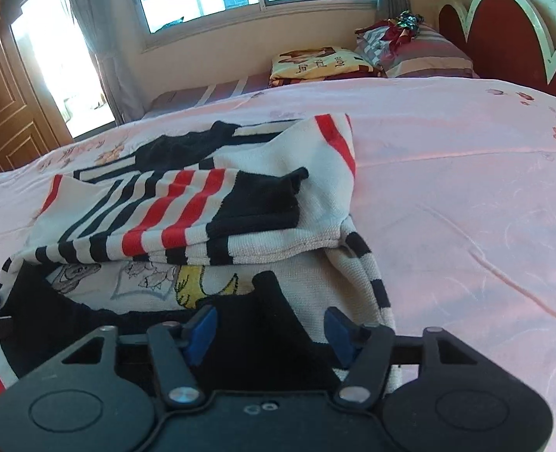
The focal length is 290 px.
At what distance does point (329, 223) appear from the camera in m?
0.19

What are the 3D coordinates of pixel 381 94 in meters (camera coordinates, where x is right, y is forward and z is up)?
(0.162, 0.403, 0.209)

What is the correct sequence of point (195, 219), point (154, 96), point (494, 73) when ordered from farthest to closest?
point (154, 96) > point (494, 73) > point (195, 219)

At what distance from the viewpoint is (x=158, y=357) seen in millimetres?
69

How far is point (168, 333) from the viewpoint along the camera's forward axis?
0.09 m

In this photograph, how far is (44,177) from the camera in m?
0.47

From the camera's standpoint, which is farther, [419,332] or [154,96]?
[154,96]

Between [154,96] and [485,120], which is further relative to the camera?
[154,96]

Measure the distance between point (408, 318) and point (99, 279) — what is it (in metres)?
0.25

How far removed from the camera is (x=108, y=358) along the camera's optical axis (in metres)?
0.06

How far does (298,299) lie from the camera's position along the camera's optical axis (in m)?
0.18

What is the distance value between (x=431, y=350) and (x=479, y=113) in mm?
414

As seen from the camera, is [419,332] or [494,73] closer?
[419,332]

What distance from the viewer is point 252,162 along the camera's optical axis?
291 millimetres

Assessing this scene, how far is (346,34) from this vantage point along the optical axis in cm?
147.6

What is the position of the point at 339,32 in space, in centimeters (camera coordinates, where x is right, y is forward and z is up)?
(37.9, 147.3, 120.3)

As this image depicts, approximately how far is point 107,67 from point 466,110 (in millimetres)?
2006

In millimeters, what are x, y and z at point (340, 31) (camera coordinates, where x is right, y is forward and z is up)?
(386, 1468, 1210)

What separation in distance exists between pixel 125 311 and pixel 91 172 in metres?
0.30

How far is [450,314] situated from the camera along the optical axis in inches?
5.95

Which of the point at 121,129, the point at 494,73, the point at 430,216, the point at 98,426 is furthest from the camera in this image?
the point at 494,73

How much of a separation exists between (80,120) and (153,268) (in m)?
4.09

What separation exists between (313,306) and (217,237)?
0.303ft
